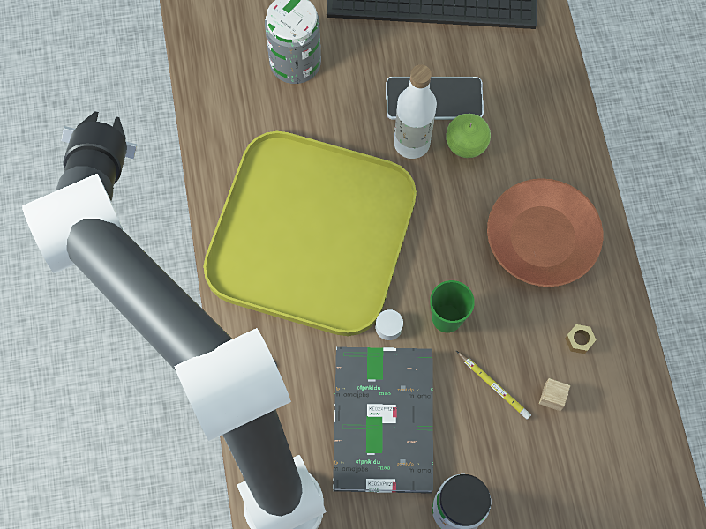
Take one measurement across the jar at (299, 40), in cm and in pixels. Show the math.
Physical size: about 8.4 cm
Edge pixels: (266, 42), (319, 40)
Size in pixels = sqrt((319 - 266)^2 + (42 - 40)^2) = 53 px
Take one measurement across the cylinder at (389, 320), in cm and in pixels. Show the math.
Physical size: about 4.7 cm
Edge pixels: (389, 309), (389, 339)
Size in pixels = 339 - 309 = 30 px
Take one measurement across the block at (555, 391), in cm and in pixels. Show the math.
Physical size: about 4.1 cm
Edge pixels: (550, 407), (559, 381)
Size in pixels = sqrt((559 - 550)^2 + (407 - 381)^2) = 28 px
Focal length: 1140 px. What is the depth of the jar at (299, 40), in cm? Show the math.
Depth = focal length * physical size / size in pixels = 1140 * 8.4 / 53 = 180.7 cm
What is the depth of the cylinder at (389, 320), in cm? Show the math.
Depth = focal length * physical size / size in pixels = 1140 * 4.7 / 30 = 178.6 cm
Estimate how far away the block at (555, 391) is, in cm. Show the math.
Depth = focal length * physical size / size in pixels = 1140 * 4.1 / 28 = 166.9 cm
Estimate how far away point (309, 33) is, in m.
1.79
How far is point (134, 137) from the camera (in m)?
2.88
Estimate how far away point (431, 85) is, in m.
1.91
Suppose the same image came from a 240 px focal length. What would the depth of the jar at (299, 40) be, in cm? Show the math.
Depth = focal length * physical size / size in pixels = 240 * 8.4 / 53 = 38.0 cm
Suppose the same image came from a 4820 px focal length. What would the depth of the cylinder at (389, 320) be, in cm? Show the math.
Depth = focal length * physical size / size in pixels = 4820 * 4.7 / 30 = 755.1 cm
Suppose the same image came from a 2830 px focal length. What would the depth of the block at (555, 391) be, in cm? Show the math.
Depth = focal length * physical size / size in pixels = 2830 * 4.1 / 28 = 414.4 cm
